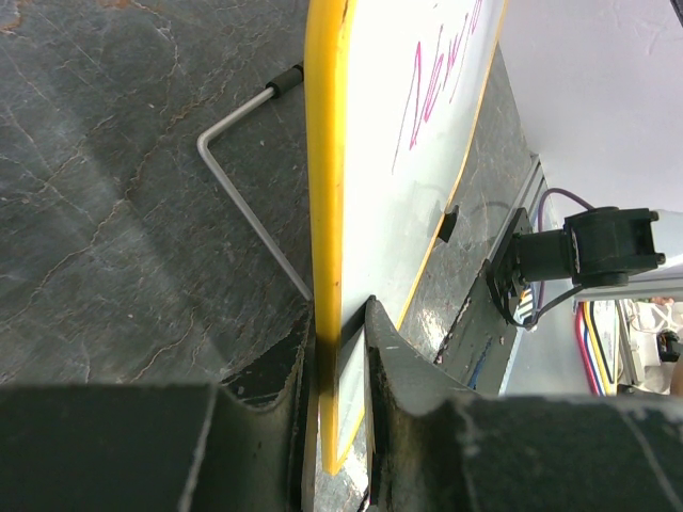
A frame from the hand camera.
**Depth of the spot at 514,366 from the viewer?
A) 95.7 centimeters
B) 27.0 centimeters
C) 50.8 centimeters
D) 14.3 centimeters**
C

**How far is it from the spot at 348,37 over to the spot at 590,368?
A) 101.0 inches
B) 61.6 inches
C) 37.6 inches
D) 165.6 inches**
C

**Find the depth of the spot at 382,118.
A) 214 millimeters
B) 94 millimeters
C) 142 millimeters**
B

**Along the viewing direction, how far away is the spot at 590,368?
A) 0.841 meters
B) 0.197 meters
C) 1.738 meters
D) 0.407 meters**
A

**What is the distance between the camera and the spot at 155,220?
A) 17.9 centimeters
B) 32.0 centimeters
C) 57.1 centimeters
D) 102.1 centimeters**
A

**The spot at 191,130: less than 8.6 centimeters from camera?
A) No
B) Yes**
A

